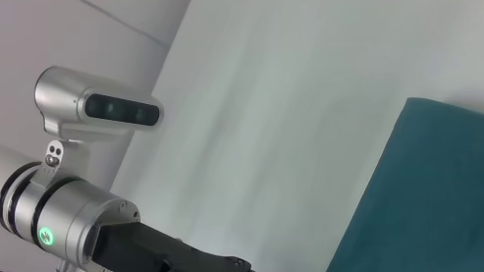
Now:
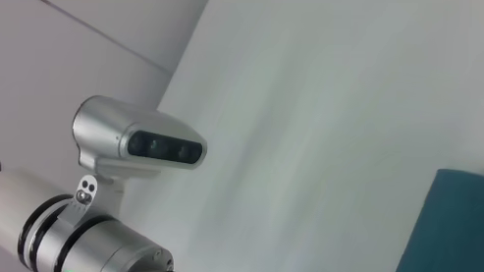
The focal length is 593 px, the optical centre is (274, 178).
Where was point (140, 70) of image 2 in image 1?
[138, 45]
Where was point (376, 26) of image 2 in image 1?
out of view
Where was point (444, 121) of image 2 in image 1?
[436, 69]
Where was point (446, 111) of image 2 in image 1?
[438, 59]
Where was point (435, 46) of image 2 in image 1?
out of view
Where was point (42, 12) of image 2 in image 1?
out of view
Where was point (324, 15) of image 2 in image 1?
out of view
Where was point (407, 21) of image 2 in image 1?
out of view
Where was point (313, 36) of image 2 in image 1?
out of view
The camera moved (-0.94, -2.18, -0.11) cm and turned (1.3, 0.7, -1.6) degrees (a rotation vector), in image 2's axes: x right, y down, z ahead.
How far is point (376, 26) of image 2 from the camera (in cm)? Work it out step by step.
Match in image 1: out of view, so can't triangulate
Depth by eye ≈ 51.5 cm
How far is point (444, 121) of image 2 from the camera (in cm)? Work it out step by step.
Match in image 1: (436, 69)
Lens distortion: small
Corrected for the turn = (436, 69) rotated by (-1.3, -0.7, 1.6) degrees = (430, 88)
Disparity in y = 88 - 121 = -33 px
Pixels from centre = 88 - 178 = -90 px
Depth = (focal length × move down - pixels from centre × move ahead) / disparity = (593 × (-2.18) - (-90) × (-0.11)) / (-33) = (-1292.74 - 9.9) / (-33) = -1302.64 / (-33) = 39.5 cm
